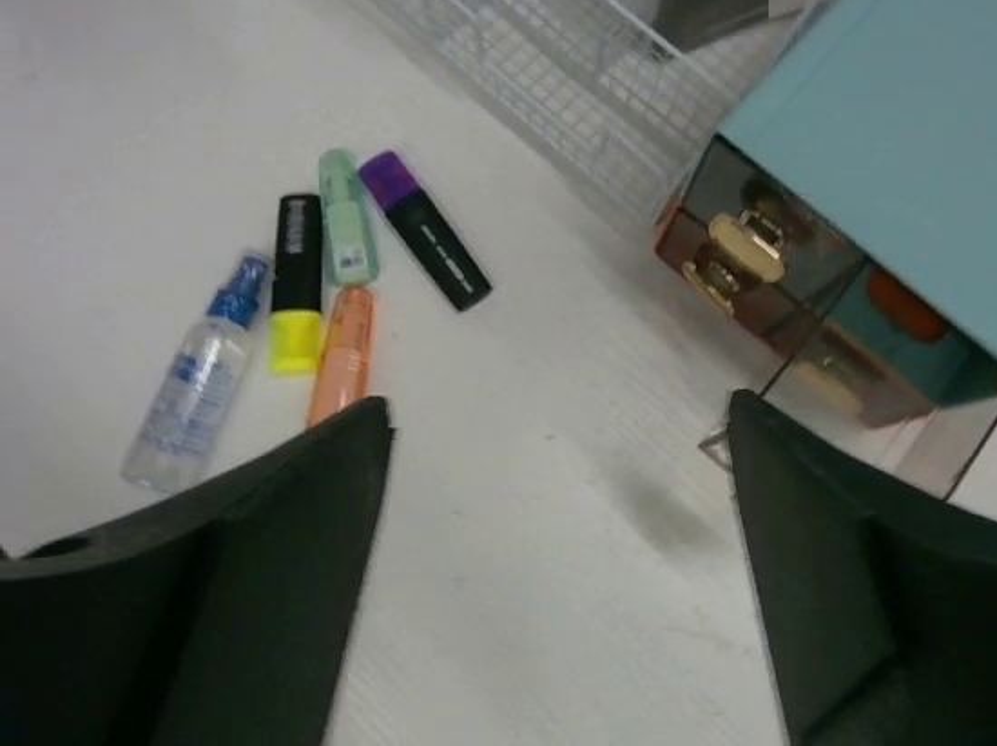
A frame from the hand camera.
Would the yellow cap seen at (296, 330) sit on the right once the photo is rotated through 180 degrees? Yes
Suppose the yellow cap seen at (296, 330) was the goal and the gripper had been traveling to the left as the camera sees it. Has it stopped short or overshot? Stopped short
